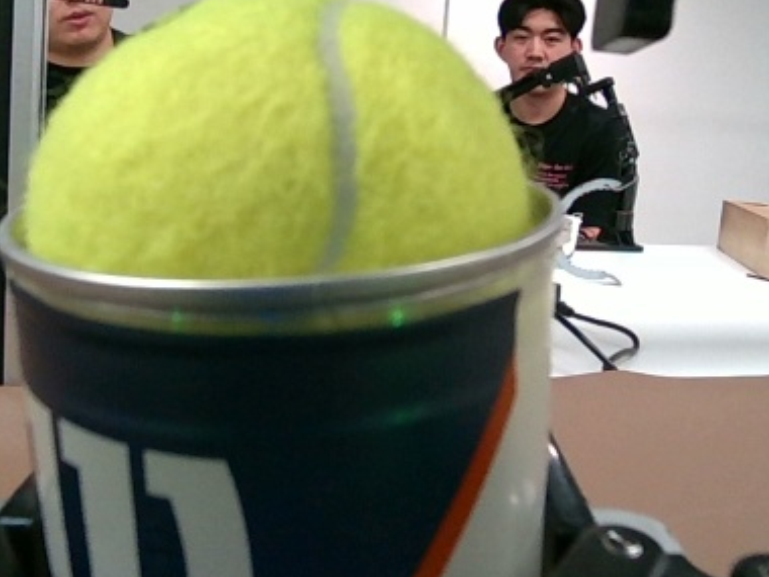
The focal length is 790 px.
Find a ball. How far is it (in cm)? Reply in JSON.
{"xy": [280, 140], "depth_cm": 8.2}
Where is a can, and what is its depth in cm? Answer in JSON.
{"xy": [276, 478], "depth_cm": 8.0}
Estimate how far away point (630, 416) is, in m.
0.588
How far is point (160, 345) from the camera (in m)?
0.078
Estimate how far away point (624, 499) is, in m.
0.460
